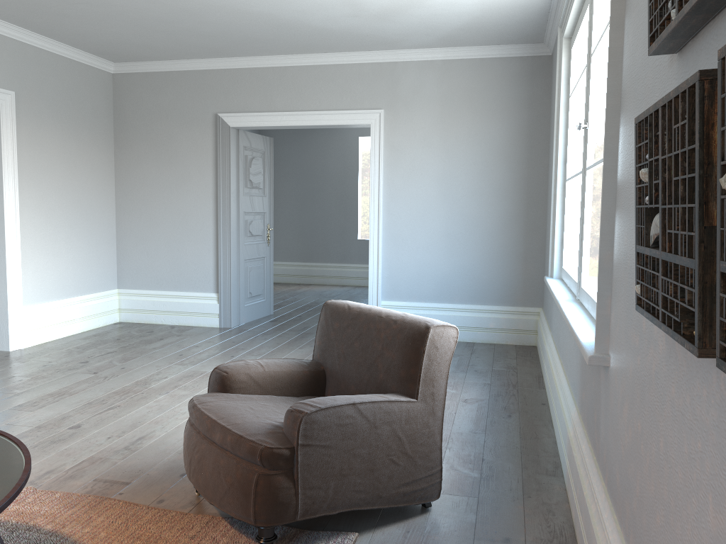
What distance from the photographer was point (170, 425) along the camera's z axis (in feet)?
11.8

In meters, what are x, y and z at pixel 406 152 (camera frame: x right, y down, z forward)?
(0.42, -1.10, 6.01)

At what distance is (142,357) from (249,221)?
2.12 m

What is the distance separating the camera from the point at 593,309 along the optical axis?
2746 mm

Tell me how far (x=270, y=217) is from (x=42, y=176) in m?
2.45

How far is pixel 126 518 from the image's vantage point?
248 centimetres

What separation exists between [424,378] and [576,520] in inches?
31.1

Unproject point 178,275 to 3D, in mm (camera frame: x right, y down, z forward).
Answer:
(-1961, 85, 6674)

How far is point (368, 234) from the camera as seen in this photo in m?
12.7

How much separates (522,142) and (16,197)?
447 cm

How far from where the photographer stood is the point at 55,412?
3.79 m

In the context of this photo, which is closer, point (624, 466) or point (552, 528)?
point (624, 466)

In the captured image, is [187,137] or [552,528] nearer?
[552,528]

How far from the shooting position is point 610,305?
2056 millimetres

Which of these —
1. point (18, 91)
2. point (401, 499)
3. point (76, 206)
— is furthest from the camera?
point (76, 206)

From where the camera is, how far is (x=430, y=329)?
2480 millimetres

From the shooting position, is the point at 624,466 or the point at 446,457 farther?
the point at 446,457

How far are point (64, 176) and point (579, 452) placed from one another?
17.5ft

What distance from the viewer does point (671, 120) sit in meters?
1.06

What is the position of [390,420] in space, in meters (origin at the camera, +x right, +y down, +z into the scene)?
(0.10, 0.58, 2.38)

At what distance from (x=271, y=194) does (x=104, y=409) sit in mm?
3892

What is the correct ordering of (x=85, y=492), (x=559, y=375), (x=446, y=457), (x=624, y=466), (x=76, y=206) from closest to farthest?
(x=624, y=466) → (x=85, y=492) → (x=446, y=457) → (x=559, y=375) → (x=76, y=206)

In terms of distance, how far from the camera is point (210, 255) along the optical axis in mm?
6570
